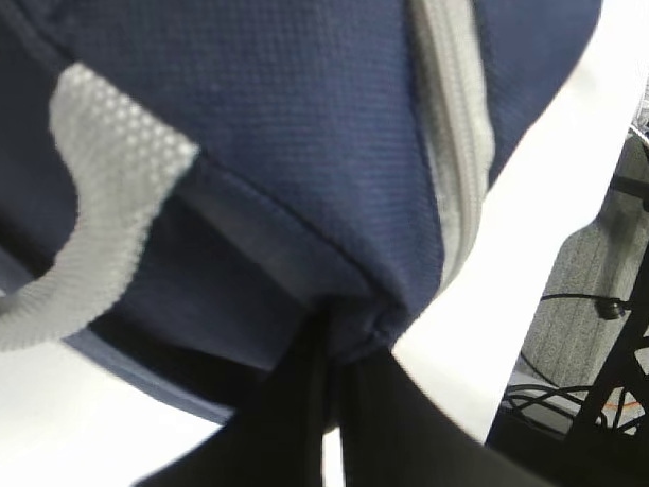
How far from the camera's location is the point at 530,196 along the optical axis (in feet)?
1.318

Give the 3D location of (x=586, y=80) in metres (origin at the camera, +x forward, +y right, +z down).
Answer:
(0.445, 0.224, -0.140)

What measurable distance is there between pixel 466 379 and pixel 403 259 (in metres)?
0.281

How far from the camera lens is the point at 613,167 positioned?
45.4 centimetres

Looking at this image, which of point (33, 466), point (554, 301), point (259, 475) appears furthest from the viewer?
point (554, 301)

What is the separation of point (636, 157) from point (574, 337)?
19.76 inches

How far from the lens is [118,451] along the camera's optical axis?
0.290 metres

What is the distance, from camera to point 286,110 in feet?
0.287

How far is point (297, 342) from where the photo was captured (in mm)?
102

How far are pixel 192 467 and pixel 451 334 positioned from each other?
0.318m

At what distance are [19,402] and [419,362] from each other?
0.761 ft

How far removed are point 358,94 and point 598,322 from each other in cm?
153.2

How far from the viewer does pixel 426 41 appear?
3.91 inches

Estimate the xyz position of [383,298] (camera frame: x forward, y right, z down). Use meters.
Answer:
(0.105, 0.012, 0.011)

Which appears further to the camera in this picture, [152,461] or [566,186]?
[566,186]

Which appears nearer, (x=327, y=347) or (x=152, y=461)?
(x=327, y=347)

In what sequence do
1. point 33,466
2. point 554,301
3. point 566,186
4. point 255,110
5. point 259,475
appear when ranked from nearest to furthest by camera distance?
point 259,475 → point 255,110 → point 33,466 → point 566,186 → point 554,301

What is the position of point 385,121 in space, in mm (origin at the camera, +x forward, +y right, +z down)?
(97, 11, -23)

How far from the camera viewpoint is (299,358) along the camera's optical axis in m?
0.095

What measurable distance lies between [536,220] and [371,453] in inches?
14.61

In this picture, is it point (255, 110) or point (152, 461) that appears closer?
point (255, 110)

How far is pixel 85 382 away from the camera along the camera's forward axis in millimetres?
286

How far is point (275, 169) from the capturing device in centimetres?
8.9
